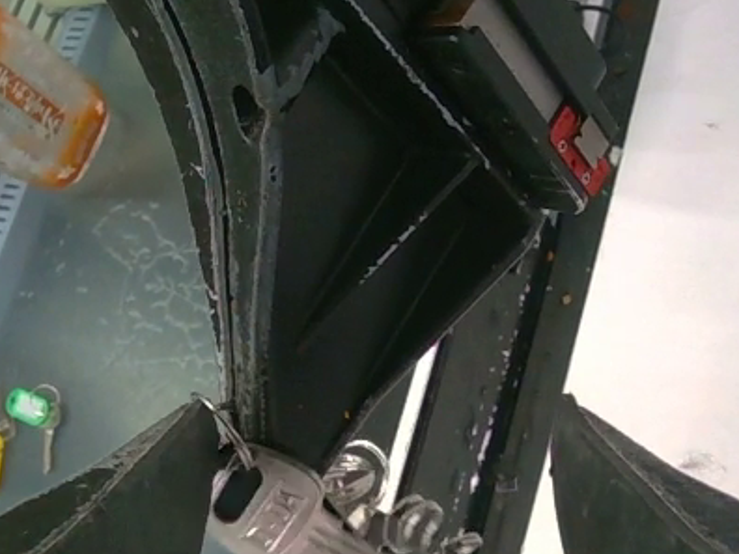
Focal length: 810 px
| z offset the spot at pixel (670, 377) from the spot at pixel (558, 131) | 0.308 m |
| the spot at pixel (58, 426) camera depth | 0.609 m |
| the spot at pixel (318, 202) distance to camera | 0.149 m |
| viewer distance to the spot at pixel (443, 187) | 0.152 m |
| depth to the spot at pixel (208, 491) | 0.140 m |
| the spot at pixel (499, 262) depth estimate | 0.163 m |
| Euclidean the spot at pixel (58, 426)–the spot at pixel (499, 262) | 0.530 m |
